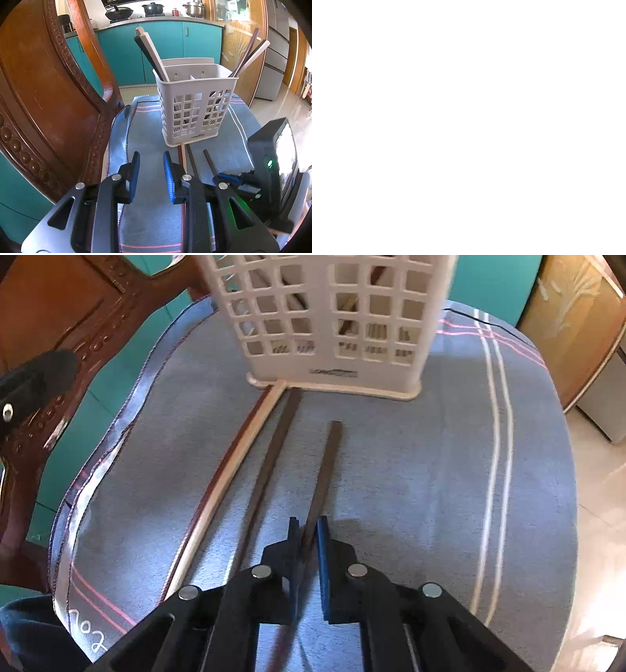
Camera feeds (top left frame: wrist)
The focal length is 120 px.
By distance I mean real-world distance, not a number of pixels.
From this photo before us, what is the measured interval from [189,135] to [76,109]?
215 mm

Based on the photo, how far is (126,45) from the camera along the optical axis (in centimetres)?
96.4

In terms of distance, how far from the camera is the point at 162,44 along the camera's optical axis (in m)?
0.956

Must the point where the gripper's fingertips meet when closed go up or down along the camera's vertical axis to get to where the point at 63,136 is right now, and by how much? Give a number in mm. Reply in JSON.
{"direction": "up", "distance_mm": 22}

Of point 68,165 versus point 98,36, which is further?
point 98,36

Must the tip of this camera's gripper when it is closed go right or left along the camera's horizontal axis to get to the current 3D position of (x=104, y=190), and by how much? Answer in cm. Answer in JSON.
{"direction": "left", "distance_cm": 2.9}

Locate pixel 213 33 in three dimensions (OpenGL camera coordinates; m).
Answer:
(0.617, 0.909, -0.795)

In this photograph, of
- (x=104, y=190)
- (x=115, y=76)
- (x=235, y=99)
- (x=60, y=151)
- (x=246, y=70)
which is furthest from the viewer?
(x=115, y=76)

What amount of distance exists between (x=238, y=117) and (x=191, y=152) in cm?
19.0

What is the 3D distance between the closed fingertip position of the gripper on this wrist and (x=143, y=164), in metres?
0.106

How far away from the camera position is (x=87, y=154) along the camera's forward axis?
15.1 centimetres

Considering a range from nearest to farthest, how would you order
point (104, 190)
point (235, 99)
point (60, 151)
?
1. point (104, 190)
2. point (60, 151)
3. point (235, 99)

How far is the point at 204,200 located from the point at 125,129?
0.256 meters

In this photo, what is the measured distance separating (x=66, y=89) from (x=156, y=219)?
0.240 m

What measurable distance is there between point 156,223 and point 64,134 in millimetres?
189

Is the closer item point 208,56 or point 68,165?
point 68,165

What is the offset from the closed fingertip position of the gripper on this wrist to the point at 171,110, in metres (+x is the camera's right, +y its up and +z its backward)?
(0.033, 0.059, -0.054)

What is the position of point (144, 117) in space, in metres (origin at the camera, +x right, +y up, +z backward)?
(-0.019, 0.023, -0.316)

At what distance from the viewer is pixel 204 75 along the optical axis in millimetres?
208

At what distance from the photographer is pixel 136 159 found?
104 millimetres

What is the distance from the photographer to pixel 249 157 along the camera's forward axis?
197mm

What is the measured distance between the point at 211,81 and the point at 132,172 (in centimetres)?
15.8

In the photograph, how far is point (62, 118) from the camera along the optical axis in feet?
0.388

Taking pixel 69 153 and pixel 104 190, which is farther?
pixel 69 153

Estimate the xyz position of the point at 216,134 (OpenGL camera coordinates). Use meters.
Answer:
(0.157, -0.021, -0.255)

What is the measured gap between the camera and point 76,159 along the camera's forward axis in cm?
12.6

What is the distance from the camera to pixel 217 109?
200 mm
